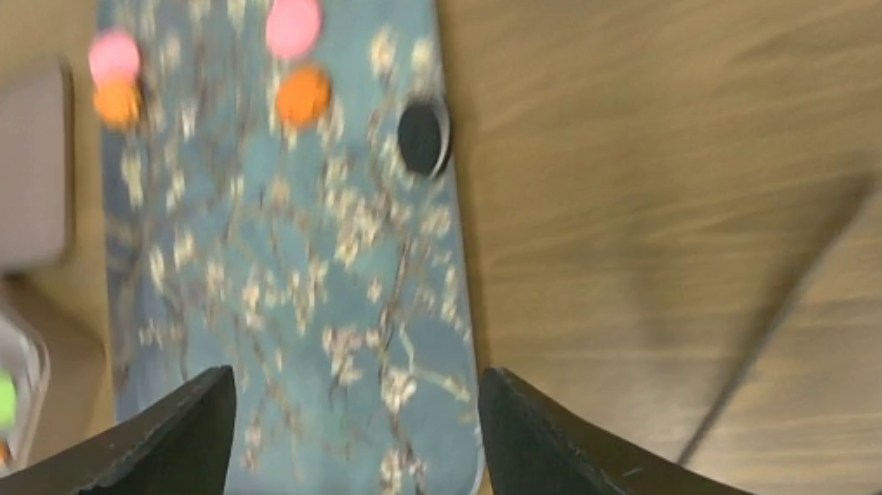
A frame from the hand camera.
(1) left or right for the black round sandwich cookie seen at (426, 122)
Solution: right
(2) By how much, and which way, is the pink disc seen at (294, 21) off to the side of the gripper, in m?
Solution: 0.042 m to the left
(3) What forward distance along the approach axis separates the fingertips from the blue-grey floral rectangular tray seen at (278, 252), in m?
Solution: 0.225 m
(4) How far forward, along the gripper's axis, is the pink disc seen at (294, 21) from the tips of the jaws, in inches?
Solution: 13.4 in
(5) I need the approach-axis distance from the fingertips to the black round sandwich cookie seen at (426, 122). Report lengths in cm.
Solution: 22.5 cm
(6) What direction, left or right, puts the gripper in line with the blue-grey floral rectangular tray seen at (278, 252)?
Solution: left
